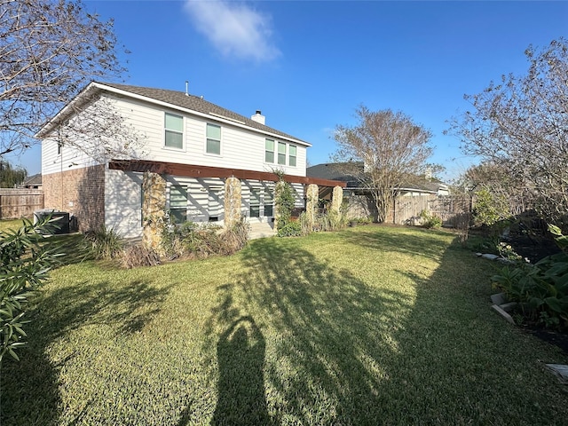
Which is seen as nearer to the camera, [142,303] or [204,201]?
[142,303]

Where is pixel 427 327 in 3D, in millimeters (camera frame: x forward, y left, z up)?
(3711, -2027, -1613)

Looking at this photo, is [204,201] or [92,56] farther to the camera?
[204,201]

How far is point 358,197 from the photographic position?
20641mm

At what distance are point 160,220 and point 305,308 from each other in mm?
5064

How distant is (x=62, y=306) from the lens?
4289 millimetres

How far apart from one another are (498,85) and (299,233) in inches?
332

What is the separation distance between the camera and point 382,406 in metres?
2.31

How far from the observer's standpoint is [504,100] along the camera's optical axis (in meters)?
5.26

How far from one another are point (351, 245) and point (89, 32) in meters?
9.33

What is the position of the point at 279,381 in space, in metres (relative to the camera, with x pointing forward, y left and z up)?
(2.61, 0.05, -1.67)

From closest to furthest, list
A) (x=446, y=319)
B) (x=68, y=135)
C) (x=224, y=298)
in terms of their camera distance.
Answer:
(x=446, y=319) → (x=224, y=298) → (x=68, y=135)

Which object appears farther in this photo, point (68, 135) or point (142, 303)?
point (68, 135)

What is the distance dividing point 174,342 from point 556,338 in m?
4.87

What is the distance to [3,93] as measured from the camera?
173 inches

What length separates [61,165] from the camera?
42.5 ft

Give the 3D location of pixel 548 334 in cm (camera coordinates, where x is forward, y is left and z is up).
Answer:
(350, -352, -162)

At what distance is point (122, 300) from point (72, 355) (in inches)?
64.5

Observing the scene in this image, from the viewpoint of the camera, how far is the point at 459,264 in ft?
23.9

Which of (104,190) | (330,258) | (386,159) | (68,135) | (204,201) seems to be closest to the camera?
(68,135)

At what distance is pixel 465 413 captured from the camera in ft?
7.32

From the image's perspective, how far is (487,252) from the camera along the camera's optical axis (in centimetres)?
867

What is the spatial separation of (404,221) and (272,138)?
11.0 meters
